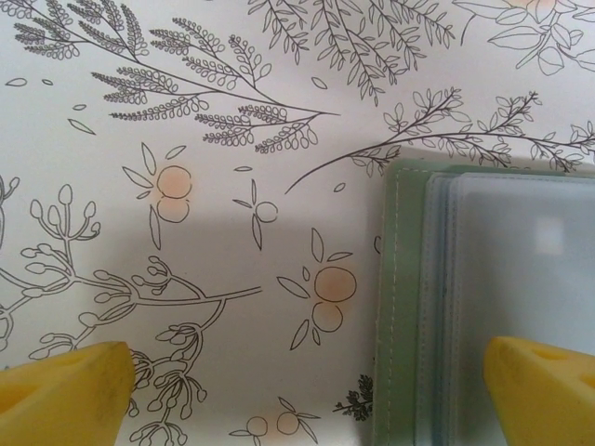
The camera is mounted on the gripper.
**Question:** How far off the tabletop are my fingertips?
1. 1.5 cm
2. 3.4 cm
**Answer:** 1

